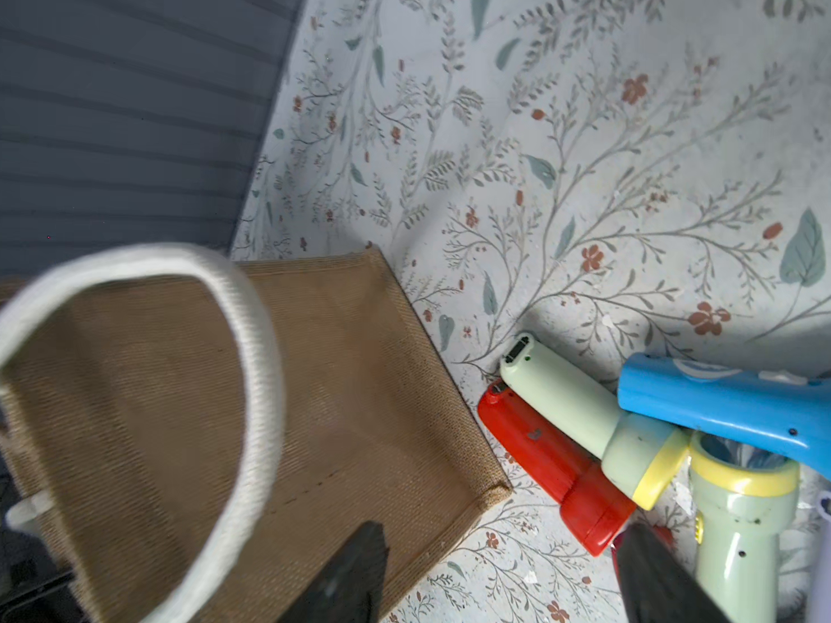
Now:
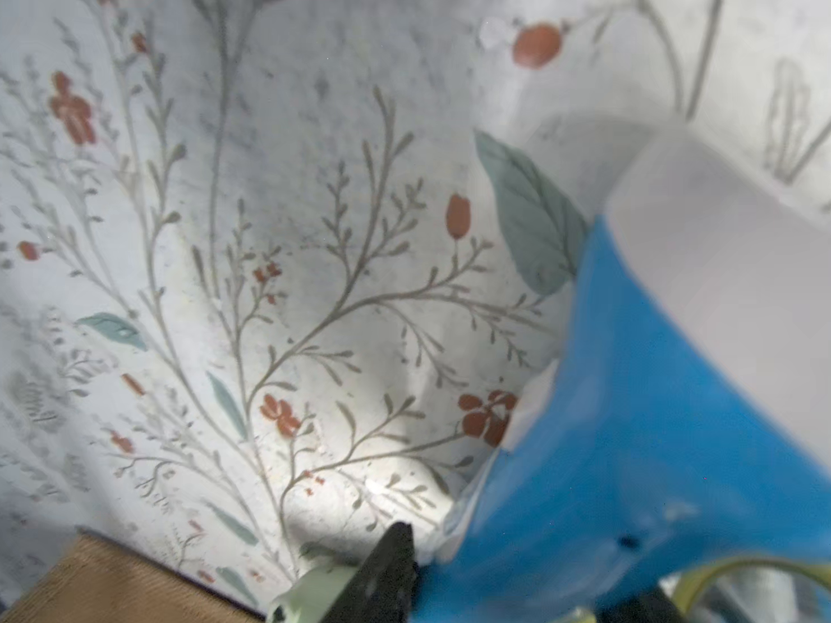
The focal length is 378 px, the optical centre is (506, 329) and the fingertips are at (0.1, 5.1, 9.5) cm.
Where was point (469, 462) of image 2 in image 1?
[676, 335]
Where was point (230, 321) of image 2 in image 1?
[614, 204]
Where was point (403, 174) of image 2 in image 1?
[763, 202]
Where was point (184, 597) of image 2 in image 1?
[408, 318]
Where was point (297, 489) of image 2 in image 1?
[557, 298]
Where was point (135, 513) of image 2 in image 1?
[426, 256]
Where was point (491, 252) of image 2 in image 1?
[774, 252]
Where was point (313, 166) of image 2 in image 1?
[726, 175]
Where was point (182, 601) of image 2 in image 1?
[406, 319]
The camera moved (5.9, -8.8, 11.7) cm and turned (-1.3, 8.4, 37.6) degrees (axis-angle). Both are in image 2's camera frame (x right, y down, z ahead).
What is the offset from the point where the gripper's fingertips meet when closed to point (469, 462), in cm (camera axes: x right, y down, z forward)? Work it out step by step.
In image 1: (676, 335)
Lens distortion: small
Corrected for the turn = (676, 335) rotated by (1.3, -8.4, -37.6) degrees = (585, 244)
Shift in y = 244 - 462 = -218 px
Pixels from centre = 244 - 329 = -85 px
Depth = (focal length * move down - pixels from centre * move ahead) / shift = (378 * (-8.8) - (-85) * 11.7) / (-218) = (-3326.4 - (-994.5)) / (-218) = -2331.9 / (-218) = 10.7 cm
Right of the camera ~ -1.0 cm
Down from the camera ~ 3.5 cm
Offset = (right, down, depth) - fingertips = (-1.0, 3.5, 10.7) - (0.1, 5.1, 9.5) = (-1.1, -1.6, 1.2) cm
If I closed now, would that point be between the fingertips? no
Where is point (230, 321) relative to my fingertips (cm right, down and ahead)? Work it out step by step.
In image 1: (614, 204)
Lens distortion: small
Corrected for the turn = (614, 204) rotated by (1.3, -8.4, -37.6) degrees = (461, 174)
Shift in x = 461 - 230 = 231 px
Pixels from centre = 461 - 506 = -45 px
Depth = (focal length * move right - pixels from centre * move ahead) / shift = (378 * 5.9 - (-45) * 11.7) / 231 = (2230.2 - (-526.5)) / 231 = 2756.7 / 231 = 11.9 cm
Right of the camera = (x - centre x) * depth / focal length = (230 - 506) * 11.9 / 378 = -8.7 cm
Down from the camera = (y - centre y) * depth / focal length = (321 - 329) * 11.9 / 378 = -0.3 cm
Offset = (right, down, depth) - fingertips = (-8.7, -0.3, 11.9) - (0.1, 5.1, 9.5) = (-8.8, -5.4, 2.4) cm
If I closed now, would that point be between the fingertips? no
